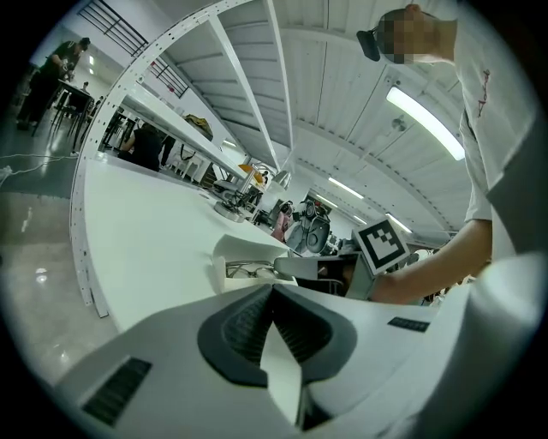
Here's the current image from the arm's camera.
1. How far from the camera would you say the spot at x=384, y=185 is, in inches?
I'd estimate 106.3in.
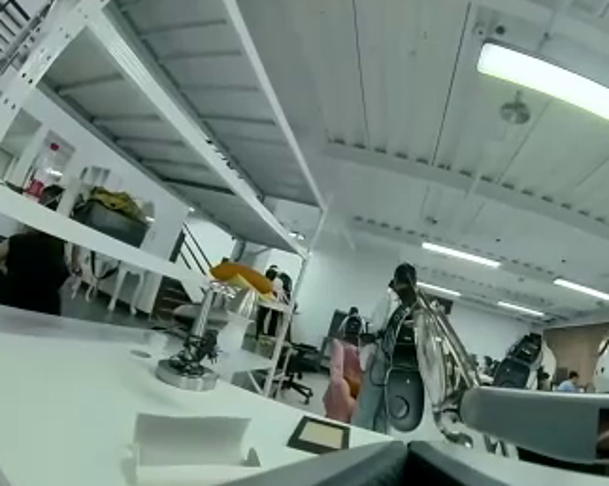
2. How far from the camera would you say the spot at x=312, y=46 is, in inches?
I'd estimate 83.7in.
